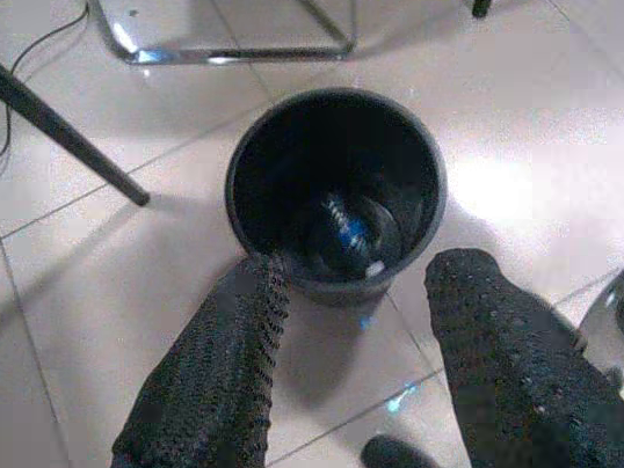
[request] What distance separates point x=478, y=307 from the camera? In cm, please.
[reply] 7.5
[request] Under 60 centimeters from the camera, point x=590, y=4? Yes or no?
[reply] No.
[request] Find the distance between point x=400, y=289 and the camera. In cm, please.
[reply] 73.7
